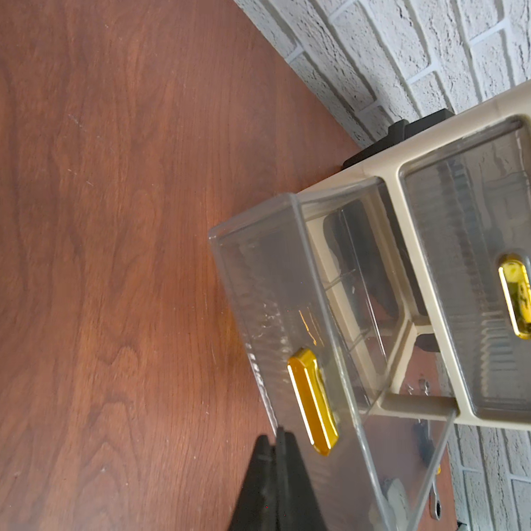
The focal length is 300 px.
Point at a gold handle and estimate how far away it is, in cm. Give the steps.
Position in the image: (512, 268)
Edges: (508, 254), (529, 339)
Span in the image = sqrt((529 - 508)**2 + (339 - 254)**2) = 88 px
True span ~ 5.7 cm
Depth = focal length * true span / span in the image = 300 * 5.7 / 88 = 19.4 cm
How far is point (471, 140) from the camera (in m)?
0.172
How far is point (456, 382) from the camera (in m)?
0.237
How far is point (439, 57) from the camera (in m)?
0.459
